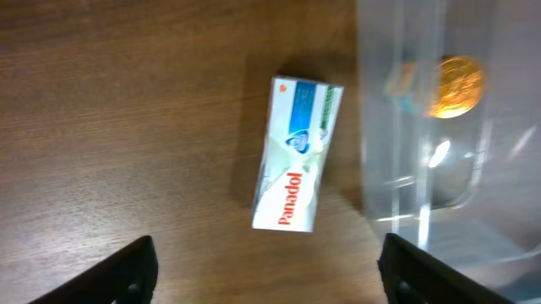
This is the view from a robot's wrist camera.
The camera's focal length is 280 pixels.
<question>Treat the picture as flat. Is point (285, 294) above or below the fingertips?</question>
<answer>In the picture, point (285, 294) is below the fingertips.</answer>
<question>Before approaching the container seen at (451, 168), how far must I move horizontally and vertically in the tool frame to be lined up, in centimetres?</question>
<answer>Move the gripper 16.9 centimetres right and 5.3 centimetres down.</answer>
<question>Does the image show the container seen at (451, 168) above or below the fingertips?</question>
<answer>The container seen at (451, 168) appears above the fingertips in the image.</answer>
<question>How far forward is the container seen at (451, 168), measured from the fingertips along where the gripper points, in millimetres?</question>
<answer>About 151 millimetres along the axis.</answer>
